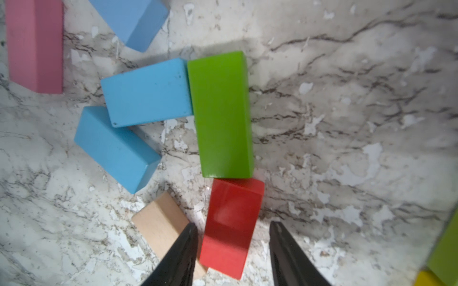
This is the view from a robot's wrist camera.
closer to the fingers: the green block at (221, 113) or the pale blue block at (134, 19) -> The green block is the nearer one.
Need the vertical delta between the gripper's pointing axis and the red block at (233, 205) in end-effector coordinates. -> 1.8 centimetres up in the wrist view.
How far am I from the tan block at (159, 221), measured at the fingertips? -> The gap is 5.1 centimetres.
From the jaws, how far left or right is the red block at (233, 205)? -> Probably 0.1 centimetres to the right.
